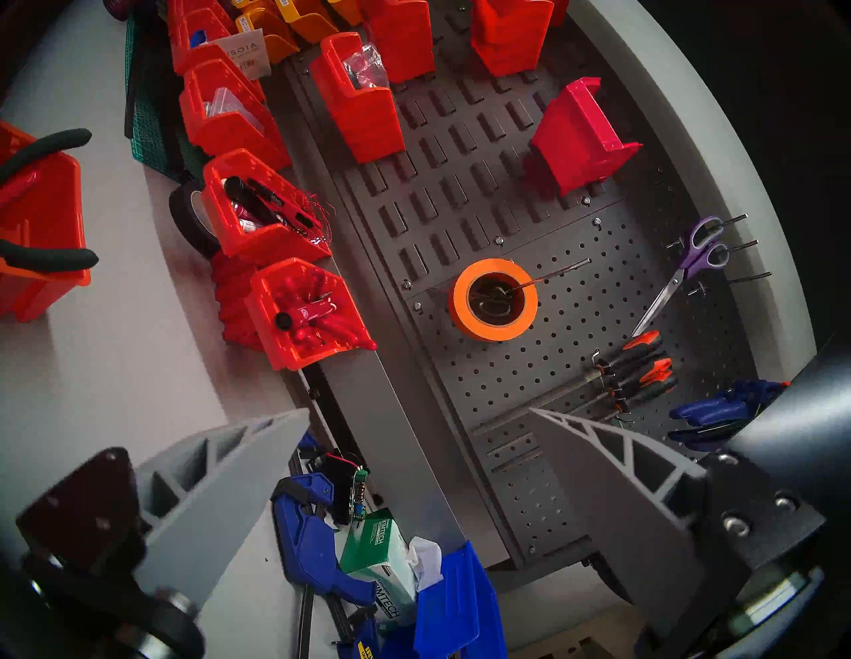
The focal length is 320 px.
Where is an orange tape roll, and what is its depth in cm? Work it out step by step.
Position in the image: (489, 314)
Opposite edges: (448, 300), (537, 300)
Apparent size = 537 − 448 = 89 px
True size ≈ 12.4 cm
Depth = focal length × true size ÷ apparent size = 320 × 12.4 ÷ 89 = 44.6 cm
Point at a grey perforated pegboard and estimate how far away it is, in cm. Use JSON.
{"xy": [432, 204], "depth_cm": 48.3}
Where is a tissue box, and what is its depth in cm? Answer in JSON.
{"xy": [376, 550], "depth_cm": 39.3}
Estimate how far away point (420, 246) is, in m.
0.485
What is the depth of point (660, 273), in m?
0.463
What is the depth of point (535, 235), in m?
0.475
